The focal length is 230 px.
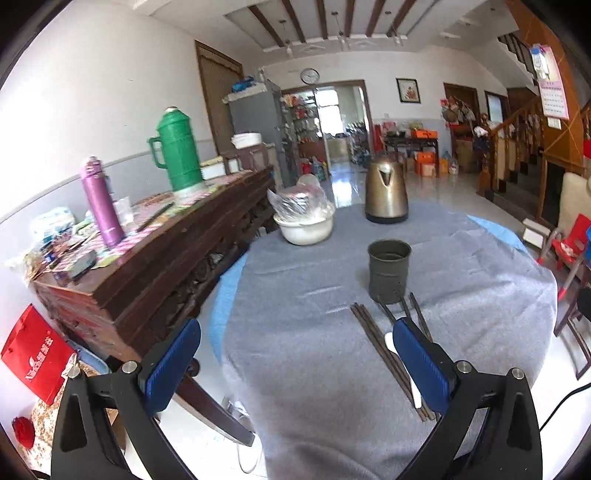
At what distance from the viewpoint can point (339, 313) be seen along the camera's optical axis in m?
0.419

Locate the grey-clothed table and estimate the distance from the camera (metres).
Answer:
[296,332], 0.398 metres

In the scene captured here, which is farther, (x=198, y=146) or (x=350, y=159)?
(x=350, y=159)

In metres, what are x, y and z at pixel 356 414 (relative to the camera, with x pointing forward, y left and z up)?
(0.240, -0.084, -0.217)

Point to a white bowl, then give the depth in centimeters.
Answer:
(306,229), 67.2 centimeters

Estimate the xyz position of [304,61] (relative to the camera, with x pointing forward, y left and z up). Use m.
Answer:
(3.396, -0.211, 3.933)

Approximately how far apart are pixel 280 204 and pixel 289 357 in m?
0.469

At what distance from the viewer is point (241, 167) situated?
172.9 cm

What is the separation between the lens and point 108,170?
3.245 feet

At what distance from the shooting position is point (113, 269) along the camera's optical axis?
269mm

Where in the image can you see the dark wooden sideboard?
(148, 266)

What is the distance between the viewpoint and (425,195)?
266.8cm

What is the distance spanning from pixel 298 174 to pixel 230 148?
56.04 inches

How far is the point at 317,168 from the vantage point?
420.2 centimetres

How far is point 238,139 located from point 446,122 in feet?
14.321

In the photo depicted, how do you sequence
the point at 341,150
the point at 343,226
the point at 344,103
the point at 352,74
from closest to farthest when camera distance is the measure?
1. the point at 343,226
2. the point at 352,74
3. the point at 344,103
4. the point at 341,150

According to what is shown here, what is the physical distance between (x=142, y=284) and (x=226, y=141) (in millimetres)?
2744

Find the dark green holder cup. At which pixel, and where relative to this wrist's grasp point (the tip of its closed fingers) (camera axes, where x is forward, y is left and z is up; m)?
[389,271], offset (0.263, -0.177, 0.001)

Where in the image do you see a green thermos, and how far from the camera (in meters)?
[179,155], 0.652 meters

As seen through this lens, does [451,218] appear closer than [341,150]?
Yes

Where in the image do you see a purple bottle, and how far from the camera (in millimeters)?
[102, 203], 343 millimeters

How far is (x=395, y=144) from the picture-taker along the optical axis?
141.41 inches

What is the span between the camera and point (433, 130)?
3.589m
